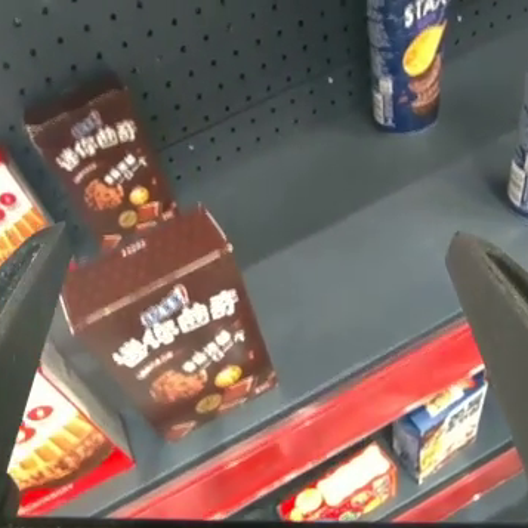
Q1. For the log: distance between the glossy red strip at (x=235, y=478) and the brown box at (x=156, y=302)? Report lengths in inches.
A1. 6.2 inches

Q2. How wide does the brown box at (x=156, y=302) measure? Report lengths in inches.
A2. 3.4 inches

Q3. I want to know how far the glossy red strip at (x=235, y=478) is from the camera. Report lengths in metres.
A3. 0.332 metres

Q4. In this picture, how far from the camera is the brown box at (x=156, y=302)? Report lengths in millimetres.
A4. 248 millimetres

